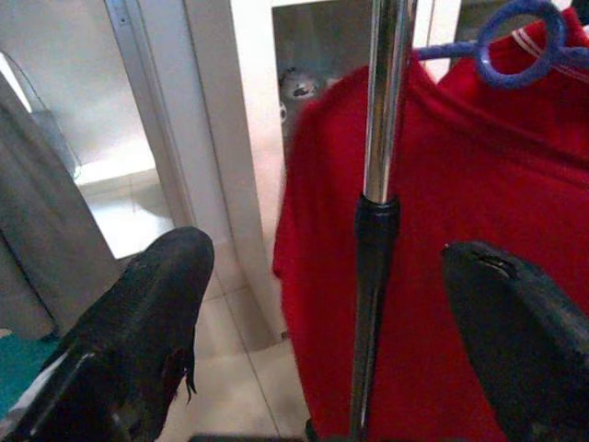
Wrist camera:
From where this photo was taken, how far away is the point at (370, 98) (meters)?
approximately 0.181 meters
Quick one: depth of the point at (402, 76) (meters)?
approximately 0.167 meters
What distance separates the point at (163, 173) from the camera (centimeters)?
approximately 102.1 centimeters
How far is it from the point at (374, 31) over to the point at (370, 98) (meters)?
approximately 0.031 meters
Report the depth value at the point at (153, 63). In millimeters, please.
approximately 843 millimeters
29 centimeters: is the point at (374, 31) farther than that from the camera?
no
